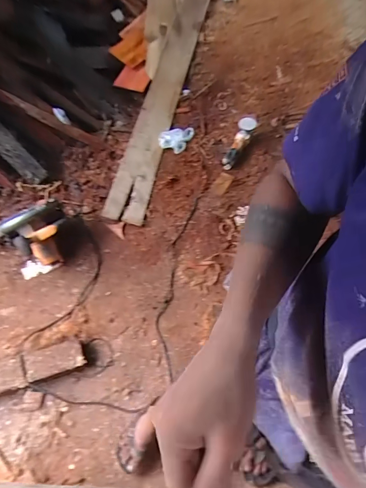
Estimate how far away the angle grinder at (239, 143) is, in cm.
175.8
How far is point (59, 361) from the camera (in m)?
1.268
